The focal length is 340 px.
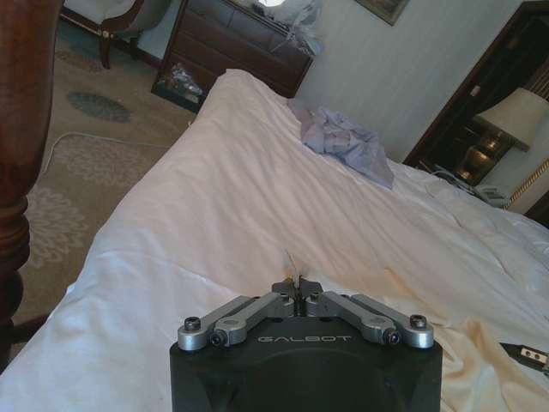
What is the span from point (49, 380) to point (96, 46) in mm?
3377

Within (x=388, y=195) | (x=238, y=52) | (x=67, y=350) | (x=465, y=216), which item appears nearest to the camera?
(x=67, y=350)

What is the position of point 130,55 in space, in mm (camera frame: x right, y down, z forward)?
(-1381, -1479, 3178)

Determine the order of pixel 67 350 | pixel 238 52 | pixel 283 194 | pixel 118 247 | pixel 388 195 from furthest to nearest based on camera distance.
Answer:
1. pixel 238 52
2. pixel 388 195
3. pixel 283 194
4. pixel 118 247
5. pixel 67 350

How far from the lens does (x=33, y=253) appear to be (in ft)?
3.32

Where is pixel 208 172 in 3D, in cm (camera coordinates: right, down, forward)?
(-12.0, -6.7, 59.4)

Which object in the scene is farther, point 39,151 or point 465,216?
point 465,216

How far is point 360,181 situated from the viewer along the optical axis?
42.48 inches

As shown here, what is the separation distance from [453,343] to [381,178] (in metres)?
0.86

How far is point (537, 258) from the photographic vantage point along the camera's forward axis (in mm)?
1184

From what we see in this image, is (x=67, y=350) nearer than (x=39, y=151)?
Yes

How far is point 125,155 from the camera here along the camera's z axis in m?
1.72

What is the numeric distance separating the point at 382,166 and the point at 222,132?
704mm

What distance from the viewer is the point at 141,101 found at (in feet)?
7.88

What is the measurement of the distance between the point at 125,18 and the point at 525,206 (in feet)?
10.24

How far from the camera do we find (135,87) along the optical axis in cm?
256.5

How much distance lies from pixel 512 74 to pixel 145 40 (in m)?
3.52

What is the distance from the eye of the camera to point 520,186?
2.38 meters

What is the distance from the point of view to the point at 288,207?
660mm

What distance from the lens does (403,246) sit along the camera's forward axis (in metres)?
0.81

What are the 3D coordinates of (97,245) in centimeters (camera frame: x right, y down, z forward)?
(-19.9, 3.9, 37.4)

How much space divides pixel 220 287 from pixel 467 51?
12.850 feet

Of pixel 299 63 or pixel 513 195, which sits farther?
pixel 299 63
